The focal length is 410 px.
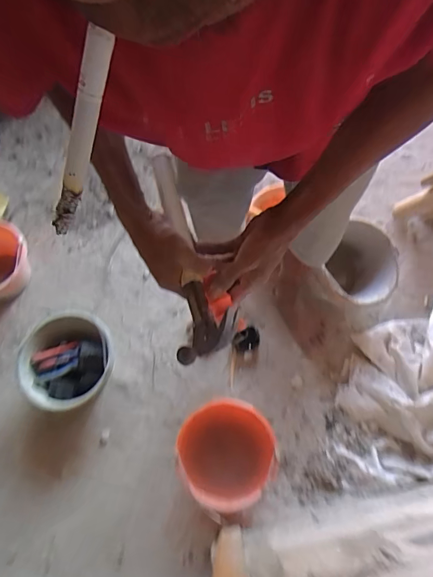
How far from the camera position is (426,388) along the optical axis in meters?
1.157

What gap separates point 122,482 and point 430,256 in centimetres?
118.8

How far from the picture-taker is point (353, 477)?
1114 mm

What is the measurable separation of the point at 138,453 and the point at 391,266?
89.0 centimetres

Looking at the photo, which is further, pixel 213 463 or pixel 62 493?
pixel 62 493

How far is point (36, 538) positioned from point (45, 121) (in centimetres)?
148.0

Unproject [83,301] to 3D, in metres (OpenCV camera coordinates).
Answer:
(-0.429, 0.043, 1.322)

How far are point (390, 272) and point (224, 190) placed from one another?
611mm

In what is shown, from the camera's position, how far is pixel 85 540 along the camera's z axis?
110.4cm

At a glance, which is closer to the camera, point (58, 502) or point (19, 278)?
point (58, 502)

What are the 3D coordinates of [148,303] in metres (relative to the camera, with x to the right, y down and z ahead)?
(-0.223, 0.049, 1.350)

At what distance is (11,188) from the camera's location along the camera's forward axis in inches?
64.83

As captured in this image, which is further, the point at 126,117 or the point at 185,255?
the point at 185,255

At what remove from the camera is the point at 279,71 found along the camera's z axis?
27.3 centimetres

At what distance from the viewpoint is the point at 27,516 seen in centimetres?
111.5

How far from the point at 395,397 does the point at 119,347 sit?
822mm

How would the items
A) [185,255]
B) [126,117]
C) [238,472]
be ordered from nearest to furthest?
1. [126,117]
2. [185,255]
3. [238,472]

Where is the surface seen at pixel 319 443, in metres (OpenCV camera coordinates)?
(0.290, 0.437, 1.163)

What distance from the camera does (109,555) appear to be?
1.082 m

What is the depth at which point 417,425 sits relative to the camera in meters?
1.132

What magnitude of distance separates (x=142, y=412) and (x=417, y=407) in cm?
76.6

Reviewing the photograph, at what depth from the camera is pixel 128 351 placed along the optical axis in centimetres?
130.2

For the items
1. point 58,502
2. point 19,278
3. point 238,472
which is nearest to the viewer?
point 238,472
